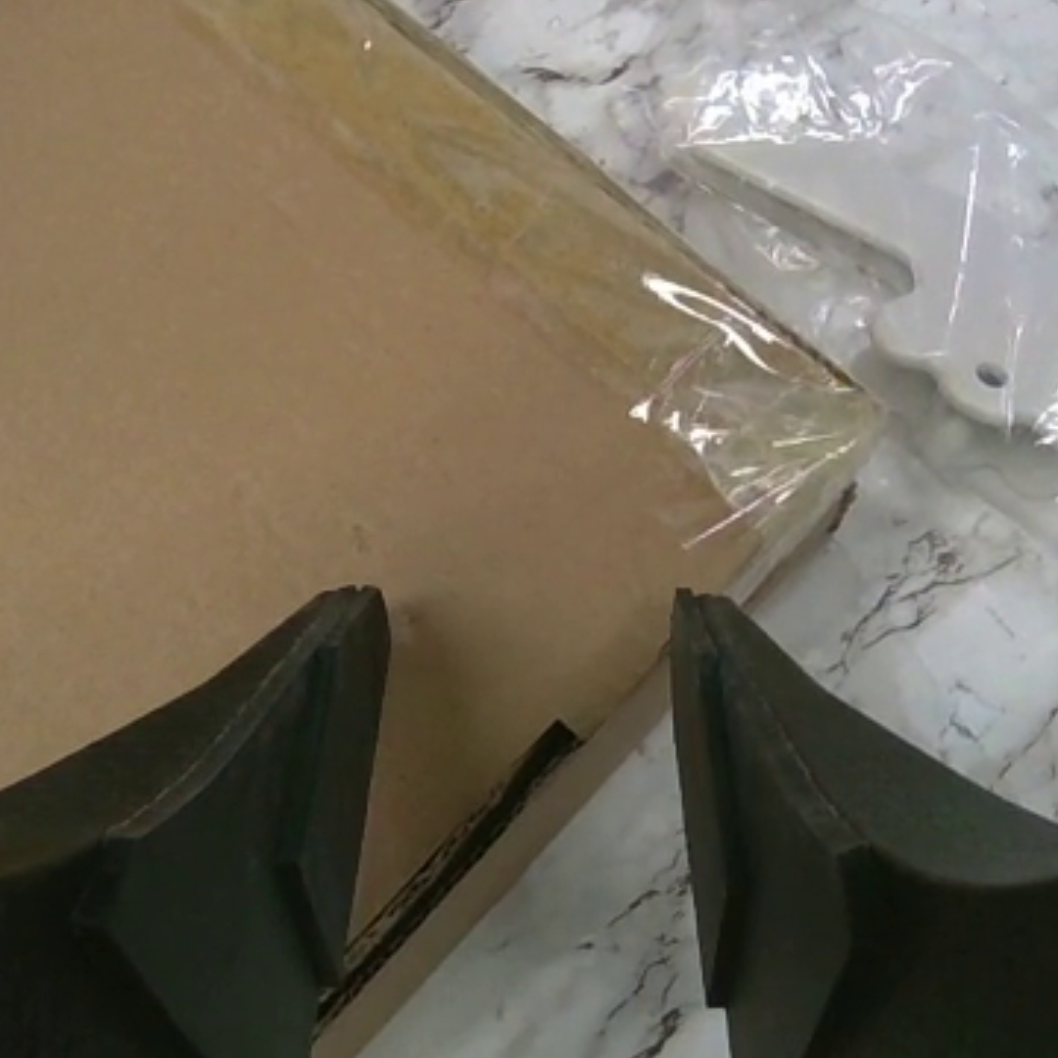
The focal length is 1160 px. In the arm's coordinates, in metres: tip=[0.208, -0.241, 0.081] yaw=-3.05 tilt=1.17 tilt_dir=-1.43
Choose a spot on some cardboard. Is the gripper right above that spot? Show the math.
Cardboard: pixel (92, 312)
Spot straight below the gripper: (534, 633)
Offset right in the image ≈ -0.069 m
Offset up in the image ≈ 0.049 m
Image right, in the arm's axes = (cos(yaw), sin(yaw)) = (cos(-3.05), sin(-3.05)) = (-0.996, -0.091)
Image up, in the arm's axes = (-sin(yaw), cos(yaw)) = (0.091, -0.996)
Move = offset right × image right + offset up × image up = -0.069 × (-0.996, -0.091) + 0.049 × (0.091, -0.996) = (0.073, -0.043) m
Target = tip + move = (0.208, -0.241) + (0.073, -0.043) = (0.281, -0.284) m
Distance to move = √(0.073² + (-0.043)²) = 0.085 m
Lined up (within 0.02 m)? 0.085 ≥ 0.02, so no
